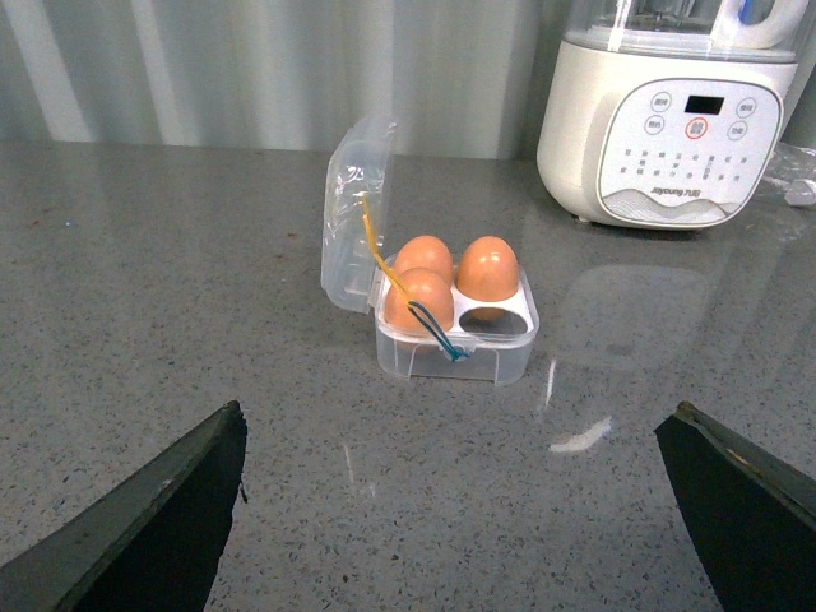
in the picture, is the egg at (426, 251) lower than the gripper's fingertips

no

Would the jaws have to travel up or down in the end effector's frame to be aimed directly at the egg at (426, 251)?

down

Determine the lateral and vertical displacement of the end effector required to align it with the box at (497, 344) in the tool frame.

right by 1.7 inches, down by 3.6 inches

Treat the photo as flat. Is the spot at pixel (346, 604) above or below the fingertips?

below

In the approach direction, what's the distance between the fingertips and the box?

6.5 inches

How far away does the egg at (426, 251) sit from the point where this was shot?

13.0 inches

